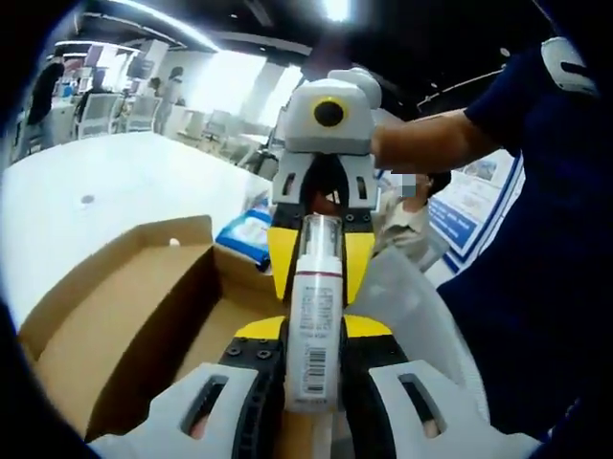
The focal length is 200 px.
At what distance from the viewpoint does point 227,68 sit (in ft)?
10.813

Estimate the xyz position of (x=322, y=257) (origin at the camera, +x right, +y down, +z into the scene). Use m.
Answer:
(0.005, 0.017, 0.115)

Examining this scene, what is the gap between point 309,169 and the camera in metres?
0.165

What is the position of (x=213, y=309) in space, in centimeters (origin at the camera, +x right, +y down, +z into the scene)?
(-14.4, 11.7, 24.5)

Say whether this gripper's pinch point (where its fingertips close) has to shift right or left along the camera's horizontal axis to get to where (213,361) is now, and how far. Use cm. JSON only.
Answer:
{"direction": "left", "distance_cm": 11.8}

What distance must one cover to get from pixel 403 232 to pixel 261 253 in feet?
2.354

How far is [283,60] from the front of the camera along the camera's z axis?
347.5 cm

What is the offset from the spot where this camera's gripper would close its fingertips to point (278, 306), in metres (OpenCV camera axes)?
(-0.050, 0.065, 0.152)

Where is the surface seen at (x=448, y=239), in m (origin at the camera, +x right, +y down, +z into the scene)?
(1.213, 0.108, 1.529)

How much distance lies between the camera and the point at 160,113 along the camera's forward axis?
211.6cm

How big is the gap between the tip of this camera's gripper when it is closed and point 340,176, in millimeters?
109

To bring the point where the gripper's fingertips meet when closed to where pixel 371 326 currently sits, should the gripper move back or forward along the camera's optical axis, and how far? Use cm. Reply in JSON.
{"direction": "back", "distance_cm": 3.5}

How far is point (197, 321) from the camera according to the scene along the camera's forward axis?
0.213m

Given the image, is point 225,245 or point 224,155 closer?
point 225,245

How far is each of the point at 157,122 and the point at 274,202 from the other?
11.876ft

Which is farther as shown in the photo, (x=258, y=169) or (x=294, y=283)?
(x=258, y=169)

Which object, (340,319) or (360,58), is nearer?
(340,319)

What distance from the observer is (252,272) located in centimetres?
25.1

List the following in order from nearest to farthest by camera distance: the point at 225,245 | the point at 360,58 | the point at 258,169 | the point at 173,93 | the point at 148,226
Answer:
the point at 148,226 → the point at 225,245 → the point at 258,169 → the point at 173,93 → the point at 360,58

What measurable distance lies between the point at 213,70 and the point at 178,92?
5.881ft

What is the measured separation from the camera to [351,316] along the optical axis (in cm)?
10.1

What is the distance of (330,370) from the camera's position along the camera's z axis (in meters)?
0.082

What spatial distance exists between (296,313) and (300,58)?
5188mm

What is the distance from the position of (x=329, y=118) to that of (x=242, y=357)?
0.160 m

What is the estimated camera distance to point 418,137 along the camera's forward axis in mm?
247

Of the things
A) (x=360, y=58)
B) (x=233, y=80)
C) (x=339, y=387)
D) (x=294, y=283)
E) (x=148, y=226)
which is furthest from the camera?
(x=233, y=80)

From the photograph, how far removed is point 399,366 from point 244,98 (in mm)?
5093
